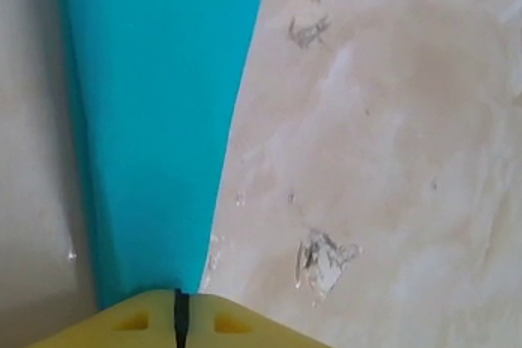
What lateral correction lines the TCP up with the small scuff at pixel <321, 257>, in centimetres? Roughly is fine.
I'd say 3 centimetres right.
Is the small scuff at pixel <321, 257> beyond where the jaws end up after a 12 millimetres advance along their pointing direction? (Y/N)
Y
